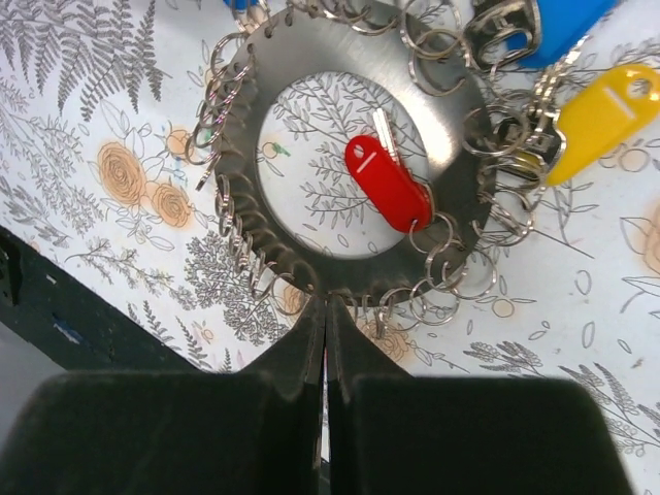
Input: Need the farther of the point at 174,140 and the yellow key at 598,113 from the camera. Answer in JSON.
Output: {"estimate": "point at 174,140"}
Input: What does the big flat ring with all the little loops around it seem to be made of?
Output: It seems to be made of shiny, silvery metal.
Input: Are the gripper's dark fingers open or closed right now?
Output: The gripper looks closed, with its two fingers meeting in the middle.
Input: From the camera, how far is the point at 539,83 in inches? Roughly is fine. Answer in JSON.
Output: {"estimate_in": 6}
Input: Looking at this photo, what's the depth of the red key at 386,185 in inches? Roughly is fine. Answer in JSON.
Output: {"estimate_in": 7}
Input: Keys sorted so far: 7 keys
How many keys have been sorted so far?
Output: 7 keys
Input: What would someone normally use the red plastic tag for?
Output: It is normally used to label or identify a key.
